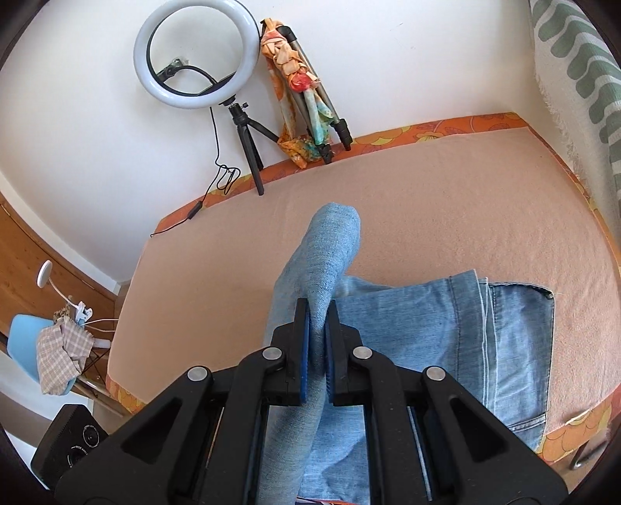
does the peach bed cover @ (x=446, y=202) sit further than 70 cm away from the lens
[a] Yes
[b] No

[b] No

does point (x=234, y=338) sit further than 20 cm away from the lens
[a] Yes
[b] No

[a] Yes

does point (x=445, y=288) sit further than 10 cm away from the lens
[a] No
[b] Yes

[b] Yes

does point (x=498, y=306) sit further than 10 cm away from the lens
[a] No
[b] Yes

[b] Yes

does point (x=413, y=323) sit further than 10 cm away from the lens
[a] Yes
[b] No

[a] Yes

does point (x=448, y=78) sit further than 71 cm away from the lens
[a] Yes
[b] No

[b] No

